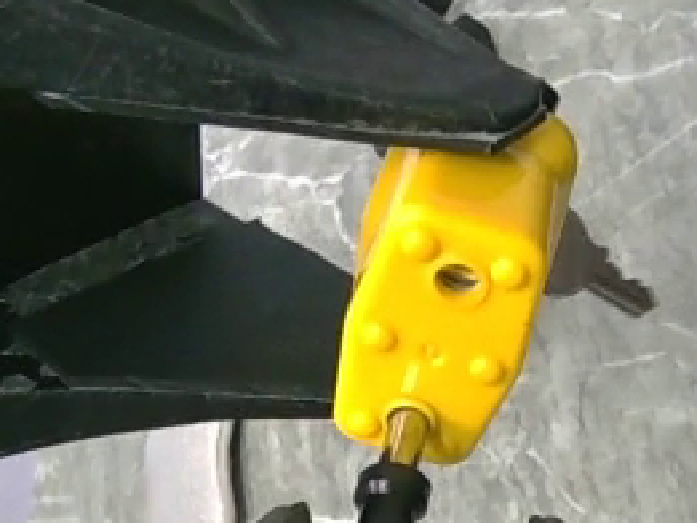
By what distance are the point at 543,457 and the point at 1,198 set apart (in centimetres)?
29.5

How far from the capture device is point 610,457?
1.326 ft

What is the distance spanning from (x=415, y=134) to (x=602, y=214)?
13.14 inches

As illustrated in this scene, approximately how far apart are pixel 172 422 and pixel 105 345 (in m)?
0.018

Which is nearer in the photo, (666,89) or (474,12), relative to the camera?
(666,89)

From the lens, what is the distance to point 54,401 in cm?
18.0

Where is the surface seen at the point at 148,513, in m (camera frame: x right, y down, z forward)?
(-0.124, 0.157, 0.651)

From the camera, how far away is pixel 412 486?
0.143 metres

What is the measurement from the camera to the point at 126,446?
74.3 centimetres

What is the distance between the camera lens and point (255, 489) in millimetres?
596

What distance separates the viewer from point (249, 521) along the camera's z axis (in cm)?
58.9

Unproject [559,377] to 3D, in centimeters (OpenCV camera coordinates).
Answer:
(9.1, 5.0, 44.4)

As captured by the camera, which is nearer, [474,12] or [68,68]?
[68,68]

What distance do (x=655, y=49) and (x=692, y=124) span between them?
0.177 feet

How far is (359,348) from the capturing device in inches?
5.94

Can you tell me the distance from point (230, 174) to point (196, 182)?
0.567 m

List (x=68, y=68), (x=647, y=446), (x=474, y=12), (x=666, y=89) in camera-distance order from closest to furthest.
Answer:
(x=68, y=68), (x=647, y=446), (x=666, y=89), (x=474, y=12)

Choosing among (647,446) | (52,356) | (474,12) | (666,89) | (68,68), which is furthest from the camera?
(474,12)

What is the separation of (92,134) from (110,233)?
0.069 ft

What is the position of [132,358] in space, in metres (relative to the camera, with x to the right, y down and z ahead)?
(-0.037, 0.017, 0.185)

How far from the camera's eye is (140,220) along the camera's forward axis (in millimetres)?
216

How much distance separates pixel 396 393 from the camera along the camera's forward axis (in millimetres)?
153
